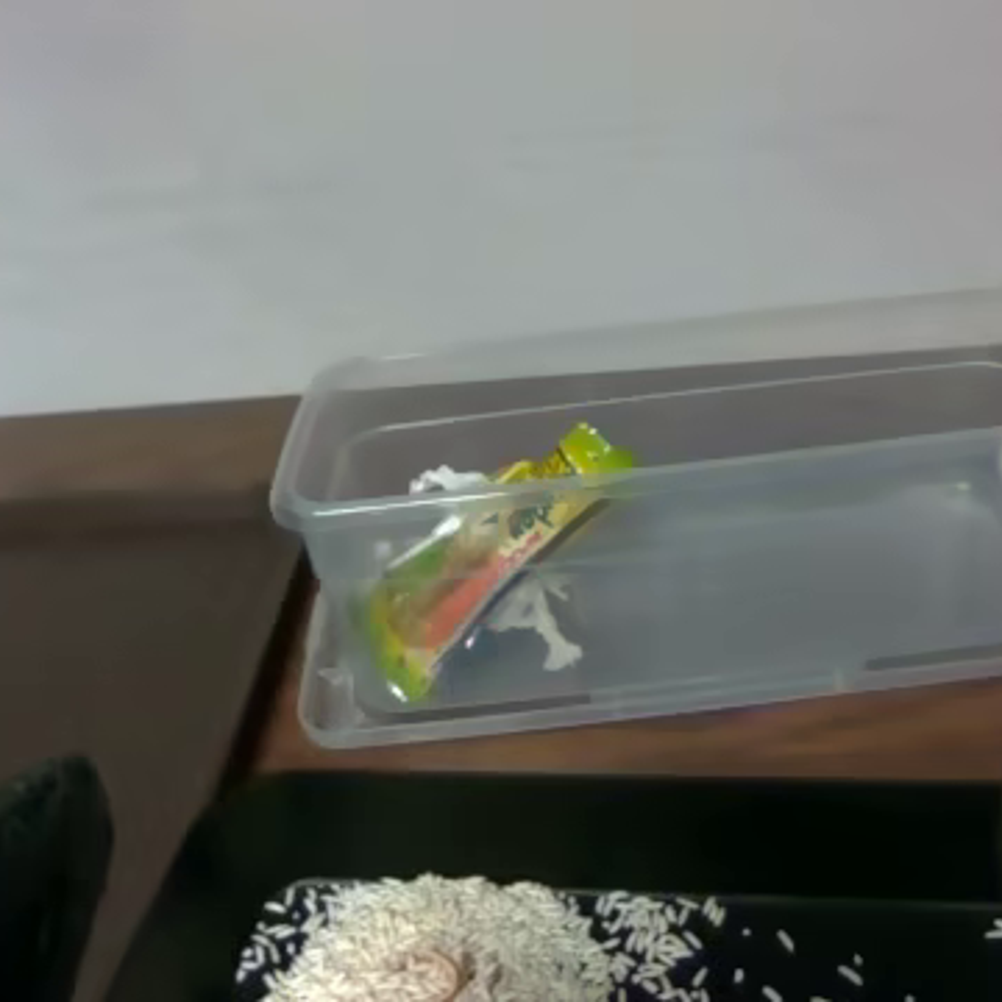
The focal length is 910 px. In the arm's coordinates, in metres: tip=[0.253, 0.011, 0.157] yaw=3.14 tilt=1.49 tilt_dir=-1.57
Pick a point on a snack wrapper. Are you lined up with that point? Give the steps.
Snack wrapper: pixel (446, 580)
Where the gripper would land, going straight down: below the picture
Error right in the picture ≈ -0.045 m
Error up in the picture ≈ 0.212 m
Picture right, in the arm's axes = (cos(yaw), sin(yaw)) = (cos(3.14), sin(3.14)) = (-1.000, 0.002)
Picture up, in the arm's axes = (-sin(yaw), cos(yaw)) = (-0.002, -1.000)
Move = error right × picture right + error up × picture up = -0.045 × (-1.000, 0.002) + 0.212 × (-0.002, -1.000) = (0.045, -0.212) m
Goal = tip + move = (0.253, 0.011) + (0.045, -0.212) = (0.298, -0.201) m
Length of the move = √(0.045² + (-0.212)²) = 0.217 m
Lined up (within 0.02 m)? 0.217 ≥ 0.02, so no
